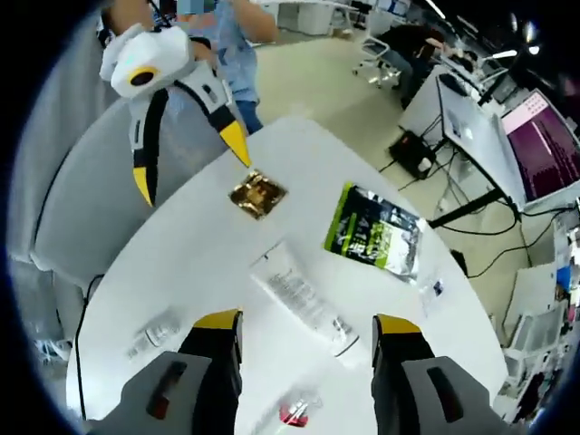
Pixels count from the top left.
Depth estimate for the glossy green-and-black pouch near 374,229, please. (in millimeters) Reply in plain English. Depth: 265 millimeters.
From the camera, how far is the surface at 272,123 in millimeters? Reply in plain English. The depth is 302 millimeters.
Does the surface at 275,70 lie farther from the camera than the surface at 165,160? yes
